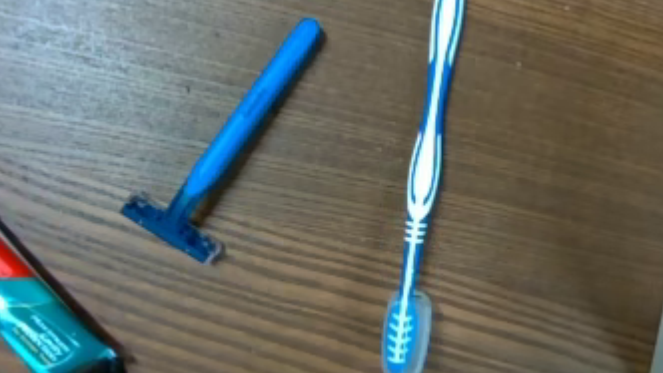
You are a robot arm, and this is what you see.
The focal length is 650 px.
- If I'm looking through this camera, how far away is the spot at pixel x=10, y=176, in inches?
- Maybe 11.5in.
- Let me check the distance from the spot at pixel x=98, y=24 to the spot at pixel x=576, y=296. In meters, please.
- Roughly 0.245m in a straight line.
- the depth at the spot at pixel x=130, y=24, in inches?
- Somewhere near 11.5in.
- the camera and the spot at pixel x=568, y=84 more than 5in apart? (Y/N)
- Y
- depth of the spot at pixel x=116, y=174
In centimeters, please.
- Maybe 29.2cm.
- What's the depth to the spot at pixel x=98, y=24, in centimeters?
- It's about 29.2cm away.
